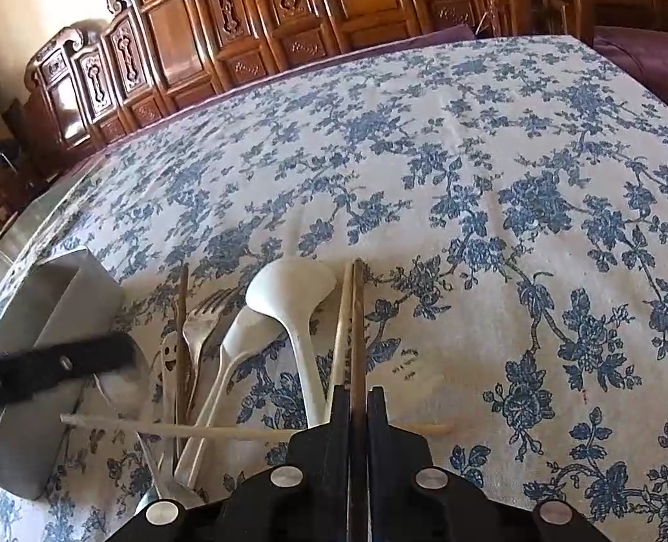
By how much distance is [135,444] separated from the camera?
201 millimetres

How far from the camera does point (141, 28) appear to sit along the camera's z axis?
1.22m

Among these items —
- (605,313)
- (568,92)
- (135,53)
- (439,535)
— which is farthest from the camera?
(135,53)

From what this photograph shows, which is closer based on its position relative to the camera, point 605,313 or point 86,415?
point 605,313

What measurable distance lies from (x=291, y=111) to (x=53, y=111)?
1.75 m

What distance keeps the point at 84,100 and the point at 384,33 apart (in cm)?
133.1

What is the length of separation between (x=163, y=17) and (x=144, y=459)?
61.17 inches

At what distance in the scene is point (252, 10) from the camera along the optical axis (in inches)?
44.16

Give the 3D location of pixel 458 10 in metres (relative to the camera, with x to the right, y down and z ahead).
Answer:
(0.362, -0.808, 0.986)

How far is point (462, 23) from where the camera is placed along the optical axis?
39.64 inches

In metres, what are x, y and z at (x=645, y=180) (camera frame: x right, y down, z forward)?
(0.220, -0.071, 0.216)

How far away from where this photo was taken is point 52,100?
1.46 m

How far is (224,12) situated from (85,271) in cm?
126.8

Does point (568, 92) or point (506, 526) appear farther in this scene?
point (568, 92)

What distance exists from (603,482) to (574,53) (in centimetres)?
54.7

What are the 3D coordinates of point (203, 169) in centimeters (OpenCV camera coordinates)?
(-16.1, -12.6, 46.0)

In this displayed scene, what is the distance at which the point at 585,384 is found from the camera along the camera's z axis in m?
0.14

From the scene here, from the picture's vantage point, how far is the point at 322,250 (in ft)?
0.88

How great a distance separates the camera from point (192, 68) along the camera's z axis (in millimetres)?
1276

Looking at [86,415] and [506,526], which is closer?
[506,526]

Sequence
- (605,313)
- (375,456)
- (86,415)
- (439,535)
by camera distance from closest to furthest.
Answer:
(439,535) < (375,456) < (605,313) < (86,415)

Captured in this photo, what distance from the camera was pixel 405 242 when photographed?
246 millimetres

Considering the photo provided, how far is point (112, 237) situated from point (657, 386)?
0.51 m
